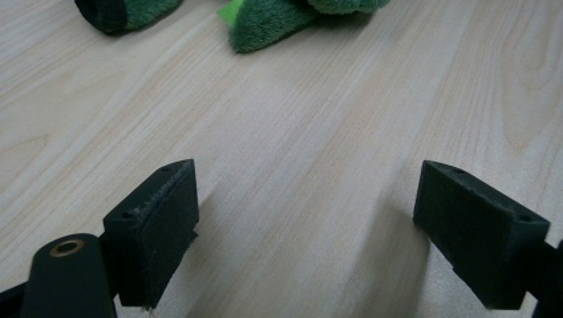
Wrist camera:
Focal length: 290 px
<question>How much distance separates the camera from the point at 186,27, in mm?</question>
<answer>153 millimeters, roughly.</answer>
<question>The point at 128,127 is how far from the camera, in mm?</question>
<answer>122 millimeters.</answer>
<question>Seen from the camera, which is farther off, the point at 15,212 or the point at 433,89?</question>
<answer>The point at 433,89 is the more distant one.</answer>
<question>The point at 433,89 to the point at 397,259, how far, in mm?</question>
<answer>Estimated: 81 millimeters.</answer>
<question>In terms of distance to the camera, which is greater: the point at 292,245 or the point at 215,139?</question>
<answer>The point at 215,139 is the farther one.</answer>
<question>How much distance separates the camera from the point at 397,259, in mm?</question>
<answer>Maybe 97 millimeters.</answer>
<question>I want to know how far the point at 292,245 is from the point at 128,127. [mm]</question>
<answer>It comes to 85 millimeters.</answer>
